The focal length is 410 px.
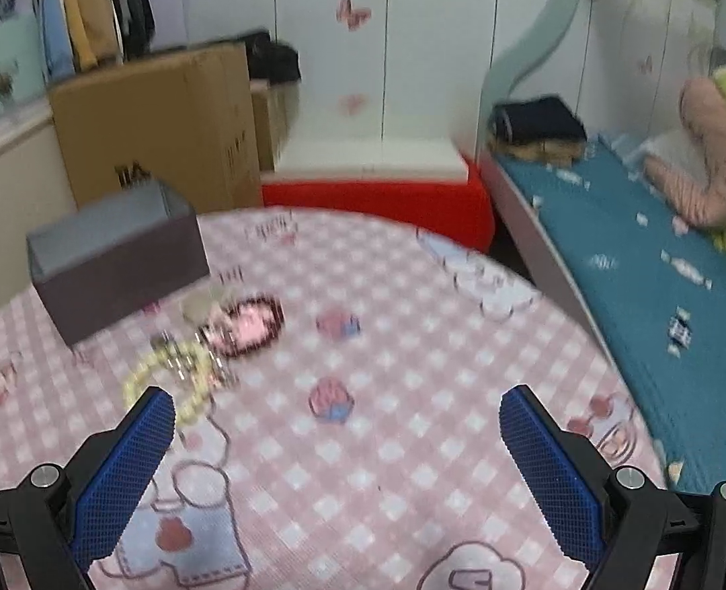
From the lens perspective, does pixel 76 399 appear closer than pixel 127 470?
No

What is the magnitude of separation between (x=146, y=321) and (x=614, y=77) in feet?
6.006

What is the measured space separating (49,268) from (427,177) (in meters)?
1.184

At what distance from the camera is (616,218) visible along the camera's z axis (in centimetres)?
101.9

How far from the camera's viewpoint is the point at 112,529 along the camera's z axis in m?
0.068

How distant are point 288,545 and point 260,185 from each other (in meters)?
1.215

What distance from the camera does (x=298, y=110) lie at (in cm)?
147.0

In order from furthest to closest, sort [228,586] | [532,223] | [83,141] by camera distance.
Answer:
[532,223]
[83,141]
[228,586]

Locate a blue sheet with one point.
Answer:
(708,336)

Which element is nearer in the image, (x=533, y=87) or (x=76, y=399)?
(x=76, y=399)

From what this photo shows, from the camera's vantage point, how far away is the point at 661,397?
0.563 metres

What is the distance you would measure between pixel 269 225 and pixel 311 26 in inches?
48.55

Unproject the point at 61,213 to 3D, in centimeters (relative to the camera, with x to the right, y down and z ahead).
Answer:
(-79.1, -20.7, 86.9)

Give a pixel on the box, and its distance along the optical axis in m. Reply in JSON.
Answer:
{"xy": [116, 259], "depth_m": 0.275}

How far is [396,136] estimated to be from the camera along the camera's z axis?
154.3 centimetres

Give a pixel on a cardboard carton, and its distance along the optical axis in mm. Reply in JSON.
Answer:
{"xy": [163, 128], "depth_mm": 790}

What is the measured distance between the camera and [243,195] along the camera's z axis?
105.9 cm

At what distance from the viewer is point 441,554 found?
0.578ft

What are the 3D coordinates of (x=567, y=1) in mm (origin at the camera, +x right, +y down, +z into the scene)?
(791, -1080, 1128)

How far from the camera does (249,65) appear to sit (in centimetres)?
110.3

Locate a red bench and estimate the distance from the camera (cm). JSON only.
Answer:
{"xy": [378, 195], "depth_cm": 130.9}
